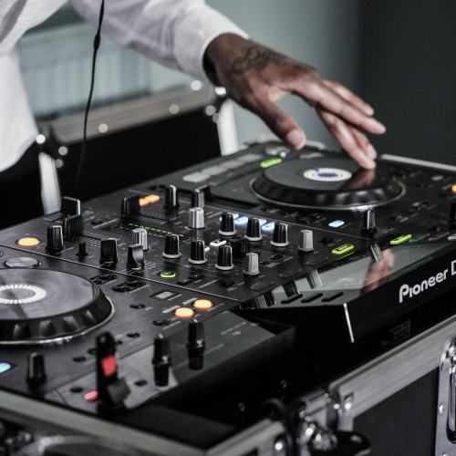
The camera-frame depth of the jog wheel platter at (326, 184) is 137 cm.
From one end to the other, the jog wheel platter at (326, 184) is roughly 16 cm.
